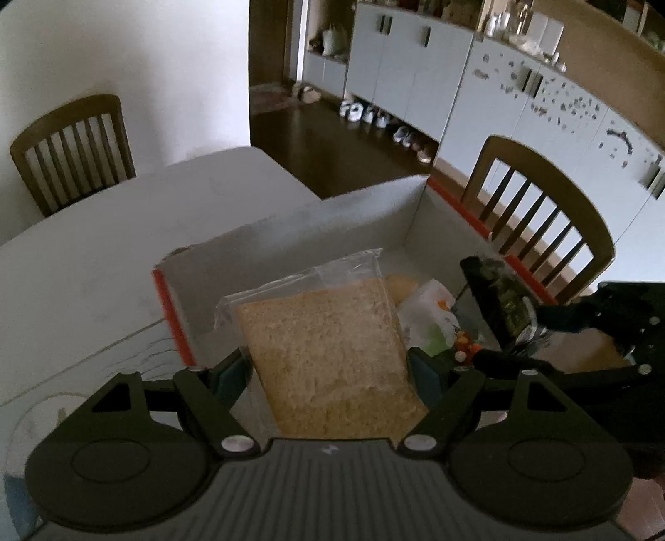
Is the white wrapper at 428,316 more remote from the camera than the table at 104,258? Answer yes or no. No
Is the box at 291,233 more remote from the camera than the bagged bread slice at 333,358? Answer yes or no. Yes
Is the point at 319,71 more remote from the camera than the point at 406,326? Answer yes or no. Yes
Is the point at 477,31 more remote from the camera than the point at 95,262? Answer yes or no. Yes
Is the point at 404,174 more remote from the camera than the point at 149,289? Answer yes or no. Yes
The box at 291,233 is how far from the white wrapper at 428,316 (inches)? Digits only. 5.2
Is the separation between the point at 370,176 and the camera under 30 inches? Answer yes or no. No
